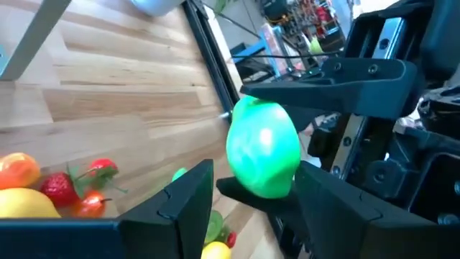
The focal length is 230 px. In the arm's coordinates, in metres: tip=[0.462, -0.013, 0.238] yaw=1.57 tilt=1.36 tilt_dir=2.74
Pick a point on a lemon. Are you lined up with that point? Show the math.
Lemon: at (24, 203)
Going straight down, the gripper lands at: (245, 174)
Gap right in the image ≈ -0.022 m
Gap up in the image ≈ 0.018 m (measured parallel to the ground, though from here the point appears below the landing spot)
Image right, in the arm's axes = (cos(yaw), sin(yaw)) = (cos(1.57), sin(1.57)) = (0.001, 1.000)
Image up, in the arm's axes = (-sin(yaw), cos(yaw)) = (-1.000, 0.001)
Move = gap right * image right + gap up * image up = -0.022 * (0.001, 1.000) + 0.018 * (-1.000, 0.001) = (-0.018, -0.022) m
Goal = tip + move = (0.462, -0.013) + (-0.018, -0.022) = (0.444, -0.035) m
Length of the move = sqrt((-0.018)^2 + (-0.022)^2) = 0.028 m
Lined up (within 0.02 m)? 0.028 >= 0.02, so no
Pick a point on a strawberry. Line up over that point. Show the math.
Strawberry: at (58, 189)
Going straight down, the gripper lands at: (245, 174)
Gap right in the image ≈ -0.004 m
Gap up in the image ≈ 0.041 m (measured parallel to the ground, though from here the point appears below the landing spot)
Image right, in the arm's axes = (cos(yaw), sin(yaw)) = (cos(1.57), sin(1.57)) = (0.001, 1.000)
Image up, in the arm's axes = (-sin(yaw), cos(yaw)) = (-1.000, 0.001)
Move = gap right * image right + gap up * image up = -0.004 * (0.001, 1.000) + 0.041 * (-1.000, 0.001) = (-0.041, -0.004) m
Goal = tip + move = (0.462, -0.013) + (-0.041, -0.004) = (0.421, -0.017) m
Length of the move = sqrt((-0.041)^2 + (-0.004)^2) = 0.041 m
Lined up to begin with (within 0.02 m)? 0.041 >= 0.02, so no
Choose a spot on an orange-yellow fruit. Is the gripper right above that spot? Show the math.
Orange-yellow fruit: at (19, 167)
Going straight down, the gripper lands at: (245, 174)
Gap right in the image ≈ -0.036 m
Gap up in the image ≈ 0.045 m
Image right, in the arm's axes = (cos(yaw), sin(yaw)) = (cos(1.57), sin(1.57)) = (0.001, 1.000)
Image up, in the arm's axes = (-sin(yaw), cos(yaw)) = (-1.000, 0.001)
Move = gap right * image right + gap up * image up = -0.036 * (0.001, 1.000) + 0.045 * (-1.000, 0.001) = (-0.045, -0.036) m
Goal = tip + move = (0.462, -0.013) + (-0.045, -0.036) = (0.417, -0.049) m
Length of the move = sqrt((-0.045)^2 + (-0.036)^2) = 0.058 m
Lined up (within 0.02 m)? 0.058 >= 0.02, so no
